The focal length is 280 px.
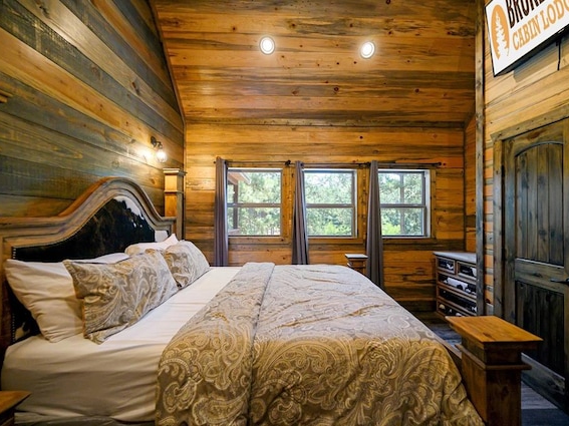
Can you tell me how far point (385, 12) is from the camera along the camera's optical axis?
10.1 feet

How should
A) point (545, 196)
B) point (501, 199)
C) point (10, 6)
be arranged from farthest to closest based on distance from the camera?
1. point (501, 199)
2. point (545, 196)
3. point (10, 6)

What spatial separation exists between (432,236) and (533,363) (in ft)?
6.83

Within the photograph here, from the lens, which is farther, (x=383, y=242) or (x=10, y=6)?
(x=383, y=242)

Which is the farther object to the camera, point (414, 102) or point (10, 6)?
point (414, 102)

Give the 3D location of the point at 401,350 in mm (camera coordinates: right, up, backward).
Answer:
(493, -576, -1173)

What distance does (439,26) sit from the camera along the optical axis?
315 centimetres

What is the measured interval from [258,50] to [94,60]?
5.94 feet

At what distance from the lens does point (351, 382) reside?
3.74 feet

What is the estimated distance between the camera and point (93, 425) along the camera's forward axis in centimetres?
116

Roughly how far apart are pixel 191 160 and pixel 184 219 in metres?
0.83

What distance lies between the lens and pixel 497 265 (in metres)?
2.37

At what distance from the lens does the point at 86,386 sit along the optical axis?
1.17 m

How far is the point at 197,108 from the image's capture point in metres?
3.89

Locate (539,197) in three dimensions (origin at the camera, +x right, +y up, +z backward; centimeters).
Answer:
(188, 11, -204)

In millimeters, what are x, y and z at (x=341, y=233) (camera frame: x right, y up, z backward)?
(842, -293, -4130)

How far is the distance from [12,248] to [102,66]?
1.56 m

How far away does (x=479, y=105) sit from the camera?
2.62 metres

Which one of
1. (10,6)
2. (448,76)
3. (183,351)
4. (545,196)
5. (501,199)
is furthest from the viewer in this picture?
(448,76)

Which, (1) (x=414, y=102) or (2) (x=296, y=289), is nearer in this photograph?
(2) (x=296, y=289)

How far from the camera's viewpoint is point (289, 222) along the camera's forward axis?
406 cm

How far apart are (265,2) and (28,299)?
3290mm

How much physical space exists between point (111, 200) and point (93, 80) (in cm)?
88
